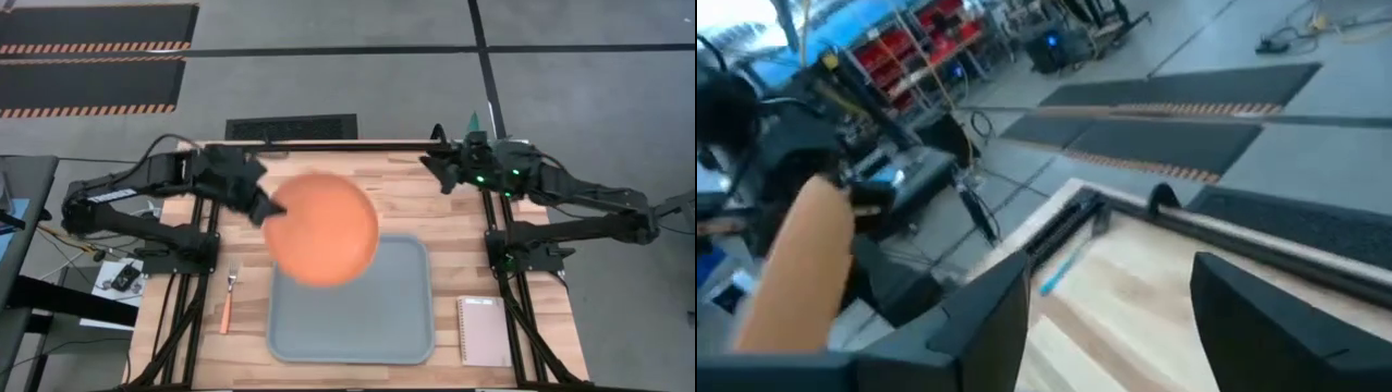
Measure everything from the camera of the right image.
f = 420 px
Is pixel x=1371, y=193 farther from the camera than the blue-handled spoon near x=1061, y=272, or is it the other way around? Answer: pixel x=1371, y=193
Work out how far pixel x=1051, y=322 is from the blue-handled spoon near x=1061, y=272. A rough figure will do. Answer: about 11 centimetres
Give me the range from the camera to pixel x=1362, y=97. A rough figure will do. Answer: about 210 centimetres
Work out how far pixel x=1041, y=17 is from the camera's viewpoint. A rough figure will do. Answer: about 575 centimetres
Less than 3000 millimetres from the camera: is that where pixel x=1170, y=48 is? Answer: no
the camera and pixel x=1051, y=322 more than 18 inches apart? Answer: yes
